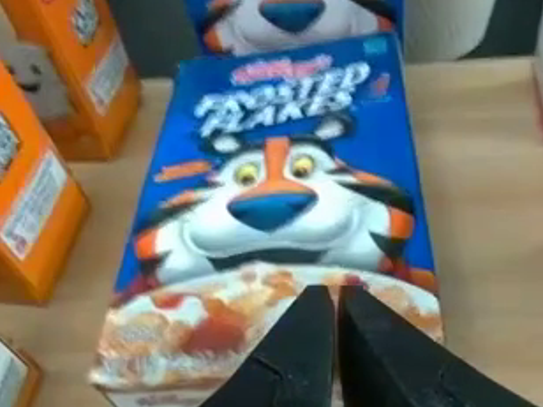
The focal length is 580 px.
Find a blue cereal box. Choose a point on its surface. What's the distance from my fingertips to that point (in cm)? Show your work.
Where the fingertips would meet: pixel (345, 318), depth ≈ 10.9 cm
Blue cereal box: pixel (279, 210), depth ≈ 13.8 cm
Forward = object depth - fingertip depth = 13.8 - 10.9 = 2.9 cm
Right of the fingertips ≈ -1.3 cm
Down from the fingertips ≈ -2.1 cm
Distance = √(forward² + right² + down²) = √(2.9² + (-1.3)² + (-2.1)²) = 3.8 cm
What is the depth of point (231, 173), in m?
0.15
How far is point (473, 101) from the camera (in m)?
0.22
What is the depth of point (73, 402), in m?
0.16
